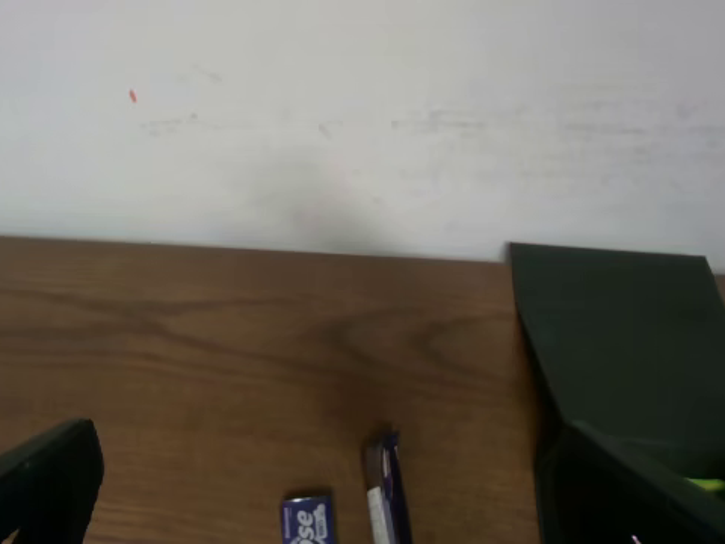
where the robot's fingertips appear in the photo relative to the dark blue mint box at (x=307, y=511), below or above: above
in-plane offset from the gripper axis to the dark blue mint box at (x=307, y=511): left: 1.1 centimeters; down: 24.7 centimeters
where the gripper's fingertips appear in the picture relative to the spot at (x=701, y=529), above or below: above
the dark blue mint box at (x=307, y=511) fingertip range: 30.4 centimeters
